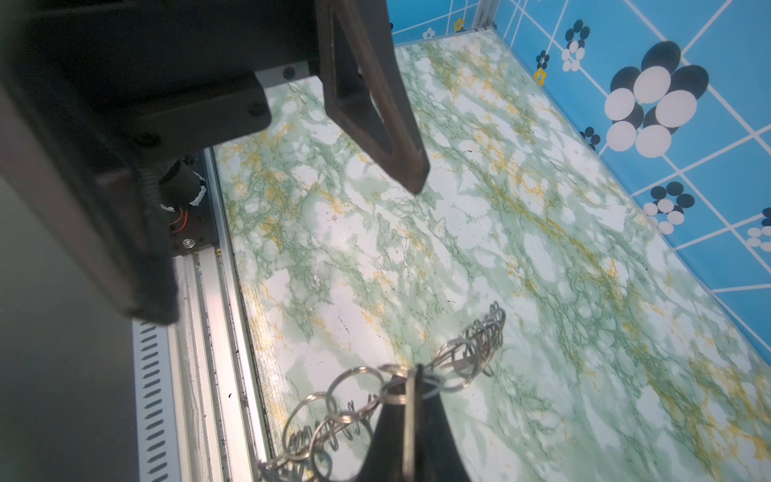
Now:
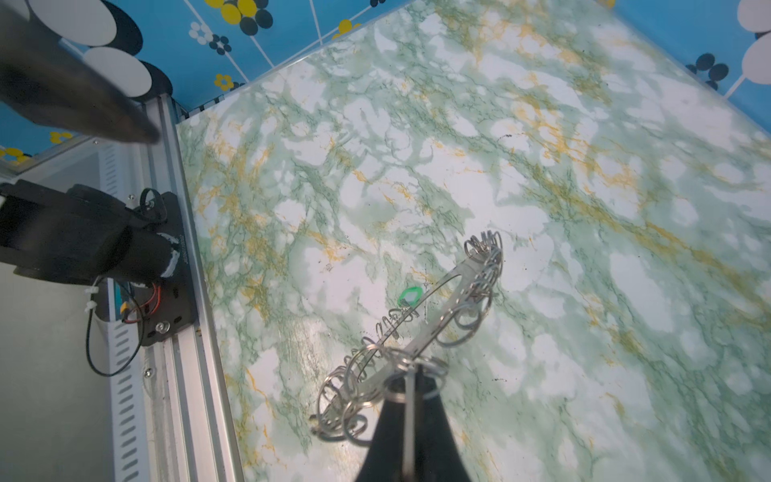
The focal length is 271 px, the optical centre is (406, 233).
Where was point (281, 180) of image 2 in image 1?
[298, 149]
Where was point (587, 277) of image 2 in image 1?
[510, 245]
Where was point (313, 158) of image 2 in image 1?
[326, 138]
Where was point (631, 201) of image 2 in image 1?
[540, 204]
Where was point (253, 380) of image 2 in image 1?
[267, 290]
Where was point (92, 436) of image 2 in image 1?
[110, 323]
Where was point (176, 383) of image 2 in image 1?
[196, 288]
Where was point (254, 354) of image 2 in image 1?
[268, 272]
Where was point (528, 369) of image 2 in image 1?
[469, 296]
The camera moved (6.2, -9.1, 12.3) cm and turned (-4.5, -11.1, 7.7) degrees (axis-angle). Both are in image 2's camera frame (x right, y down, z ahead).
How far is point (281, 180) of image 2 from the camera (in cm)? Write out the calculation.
Match in image 1: (298, 149)
Lens distortion: small
Corrected for the turn = (298, 149) rotated by (4.5, 11.1, -7.7) degrees = (342, 142)
Disparity in x = 342 - 281 = 61 px
Pixels from centre = 342 - 406 = -64 px
Depth = (focal length * move right - pixels from centre * move ahead) / disparity = (271 * 6.2 - (-64) * 12.3) / 61 = (1680.2 - (-787.2)) / 61 = 2467.4 / 61 = 40.4 cm
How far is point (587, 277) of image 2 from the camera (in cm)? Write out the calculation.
Match in image 1: (510, 245)
Lens distortion: small
Corrected for the turn = (510, 245) rotated by (4.5, 11.1, -7.7) degrees = (575, 205)
Disparity in y = 205 - 277 = -72 px
Pixels from centre = 205 - 233 = -28 px
Depth = (focal length * move down - pixels from centre * move ahead) / disparity = (271 * (-9.1) - (-28) * 12.3) / (-72) = (-2466.1 - (-344.4)) / (-72) = -2121.7 / (-72) = 29.5 cm
